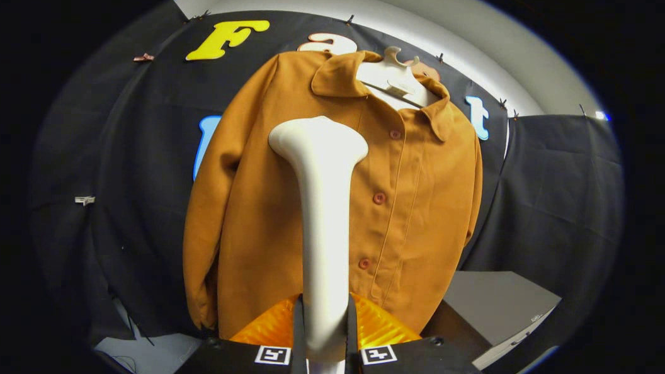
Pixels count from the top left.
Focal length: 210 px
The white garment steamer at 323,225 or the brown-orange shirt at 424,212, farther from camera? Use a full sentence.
Comparing the white garment steamer at 323,225 with the brown-orange shirt at 424,212, the object at greater depth is the brown-orange shirt.
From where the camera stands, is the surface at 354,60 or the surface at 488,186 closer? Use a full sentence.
The nearer to the camera, of the surface at 354,60 and the surface at 488,186, is the surface at 354,60.
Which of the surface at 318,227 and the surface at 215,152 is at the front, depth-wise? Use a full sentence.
Comparing how far the surface at 318,227 and the surface at 215,152 are from the camera, the nearer is the surface at 318,227.
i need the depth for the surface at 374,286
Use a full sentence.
The surface at 374,286 lies at roughly 24.6cm from the camera.
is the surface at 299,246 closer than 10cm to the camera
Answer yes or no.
No
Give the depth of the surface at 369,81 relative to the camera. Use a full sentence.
The surface at 369,81 appears at a camera distance of 27.5cm.
